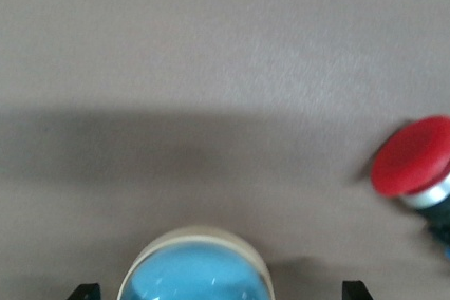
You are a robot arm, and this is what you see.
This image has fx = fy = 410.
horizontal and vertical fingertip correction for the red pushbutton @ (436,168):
Right 73 mm; up 54 mm.
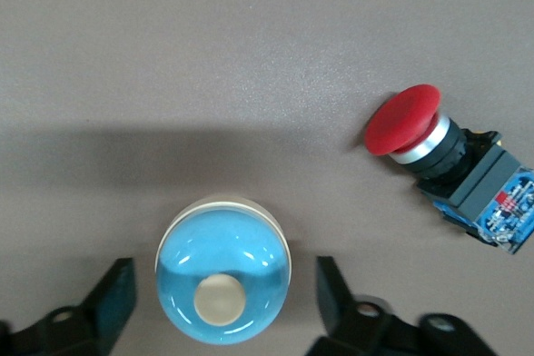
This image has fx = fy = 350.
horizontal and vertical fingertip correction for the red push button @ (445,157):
Right 90 mm; up 55 mm.
